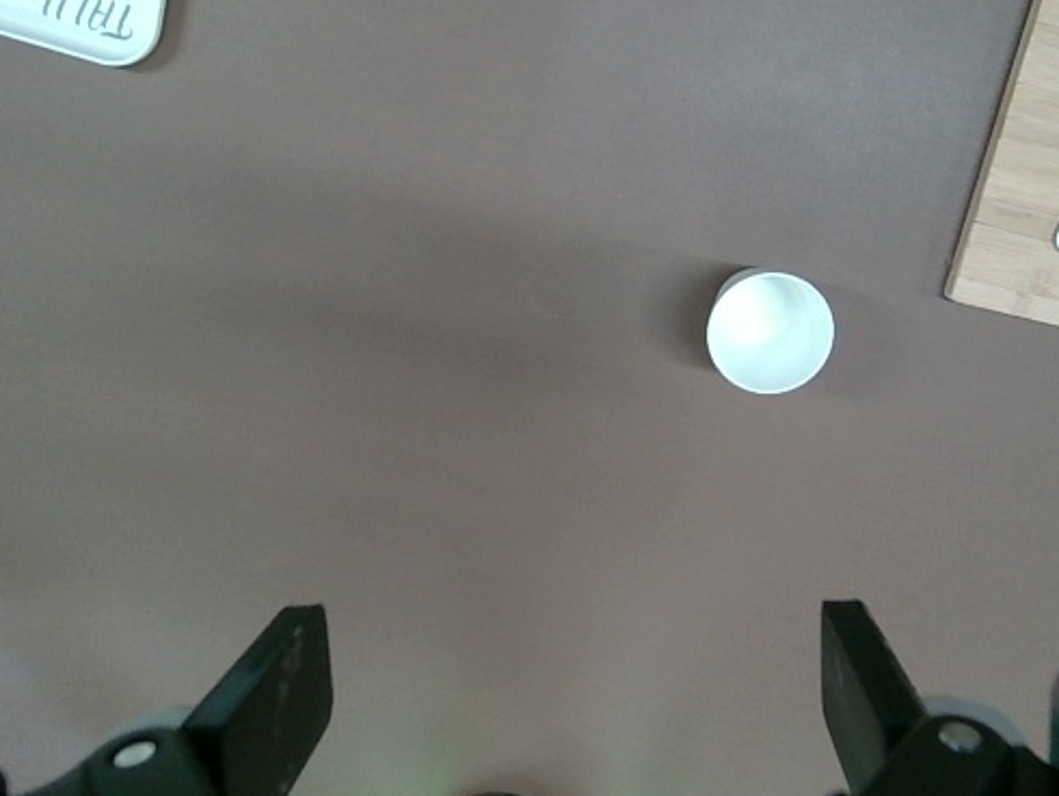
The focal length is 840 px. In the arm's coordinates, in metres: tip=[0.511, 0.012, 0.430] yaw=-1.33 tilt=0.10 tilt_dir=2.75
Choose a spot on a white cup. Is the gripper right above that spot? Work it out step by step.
White cup: pixel (770, 329)
Where the gripper would land: (642, 275)
Error right in the picture ≈ 0.090 m
Error up in the picture ≈ -0.037 m
Picture right, in the arm's axes = (cos(yaw), sin(yaw)) = (cos(-1.33), sin(-1.33)) = (0.238, -0.971)
Picture up, in the arm's axes = (-sin(yaw), cos(yaw)) = (0.971, 0.238)
Move = error right × picture right + error up × picture up = 0.090 × (0.238, -0.971) + (-0.037) × (0.971, 0.238) = (-0.015, -0.096) m
Target = tip + move = (0.511, 0.012) + (-0.015, -0.096) = (0.496, -0.084) m
Distance to move = √((-0.015)² + (-0.096)²) = 0.097 m
Lined up (within 0.02 m)? 0.097 ≥ 0.02, so no
